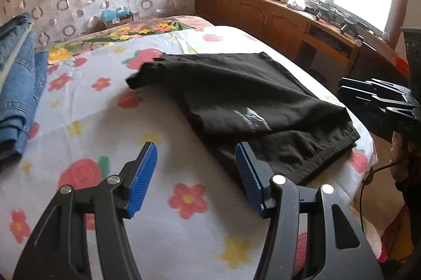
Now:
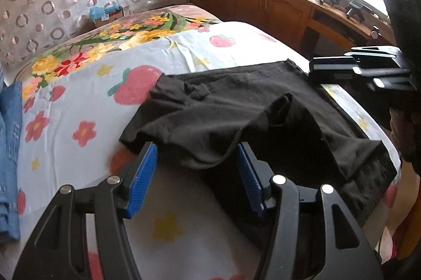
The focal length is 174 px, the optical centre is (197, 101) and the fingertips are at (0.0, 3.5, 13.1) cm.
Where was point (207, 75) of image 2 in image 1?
[195, 55]
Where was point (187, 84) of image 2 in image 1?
[180, 58]
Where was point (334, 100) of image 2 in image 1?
[299, 80]
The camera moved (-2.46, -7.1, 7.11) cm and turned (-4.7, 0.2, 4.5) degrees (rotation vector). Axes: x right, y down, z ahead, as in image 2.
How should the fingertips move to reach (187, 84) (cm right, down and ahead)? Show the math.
Same point in image 1: (180, 58)
Lens distortion: small
Corrected for the turn = (180, 58) rotated by (4.7, -0.2, -4.5) degrees = (175, 44)
Parallax in y = 44 - 84 = -40 px
Pixels from centre = 44 - 101 = -57 px
Depth = (focal length * move down - pixels from centre * move ahead) / parallax = (174 * (-7.1) - (-57) * 7.11) / (-40) = (-1235.4 - (-405.27)) / (-40) = -830.13 / (-40) = 20.8 cm
Right of the camera = (x - centre x) * depth / focal length = (187 - 197) * 20.8 / 174 = -1.2 cm
Down from the camera = (y - centre y) * depth / focal length = (84 - 101) * 20.8 / 174 = -2.0 cm
From the fingertips = (right, down, depth) - fingertips = (-1.2, -2.0, 20.8) - (0.0, 3.5, 13.1) = (-1.2, -5.5, 7.7) cm
If I closed now, would that point be between the fingertips? no
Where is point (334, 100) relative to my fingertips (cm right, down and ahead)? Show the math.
Same point in image 1: (299, 80)
Lens distortion: too large to triangulate
Depth ~ 19.1 cm
Right of the camera ~ 19.5 cm
Down from the camera ~ -0.2 cm
From the fingertips = (right, down, depth) - fingertips = (19.5, -0.2, 19.1) - (0.0, 3.5, 13.1) = (19.5, -3.7, 6.0) cm
If I closed now, would that point be between the fingertips? no
